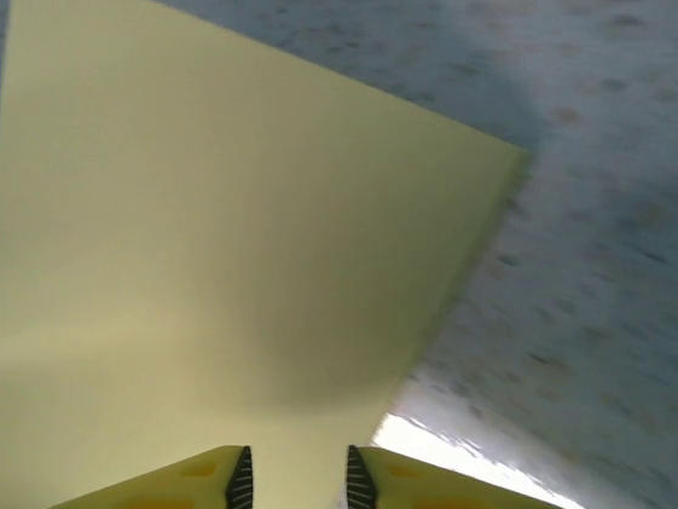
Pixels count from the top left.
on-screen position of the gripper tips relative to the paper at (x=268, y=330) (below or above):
below
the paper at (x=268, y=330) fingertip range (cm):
3.8
